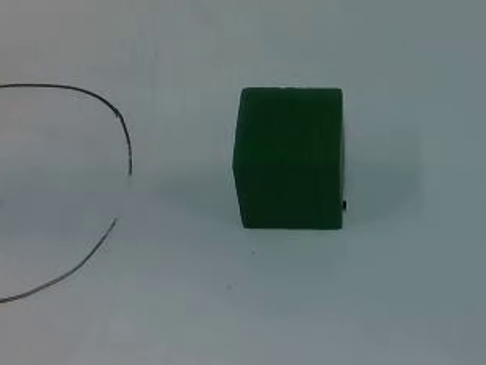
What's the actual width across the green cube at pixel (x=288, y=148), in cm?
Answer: About 4.9 centimeters
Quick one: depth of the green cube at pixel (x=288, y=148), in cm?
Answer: About 43.7 centimeters
